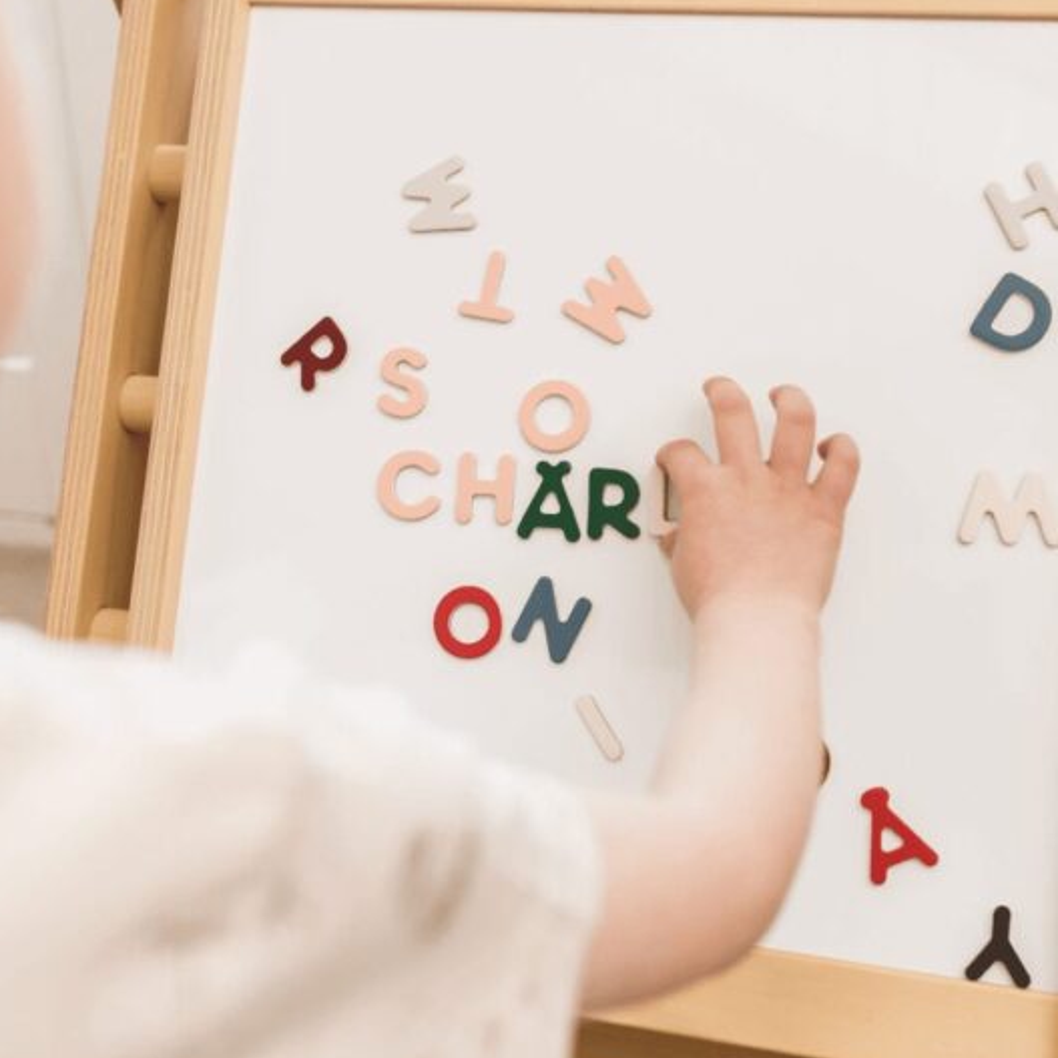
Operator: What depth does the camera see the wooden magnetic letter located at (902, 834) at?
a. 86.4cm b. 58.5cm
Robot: a. 86.4cm
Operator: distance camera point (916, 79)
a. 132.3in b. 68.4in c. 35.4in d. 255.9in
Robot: c. 35.4in
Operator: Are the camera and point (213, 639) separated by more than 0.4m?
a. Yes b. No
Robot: a. Yes
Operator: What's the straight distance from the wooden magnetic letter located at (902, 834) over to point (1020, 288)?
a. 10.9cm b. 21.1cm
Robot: b. 21.1cm
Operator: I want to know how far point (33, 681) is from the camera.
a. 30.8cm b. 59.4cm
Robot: b. 59.4cm
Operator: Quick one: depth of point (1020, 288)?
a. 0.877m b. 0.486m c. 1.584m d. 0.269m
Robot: a. 0.877m
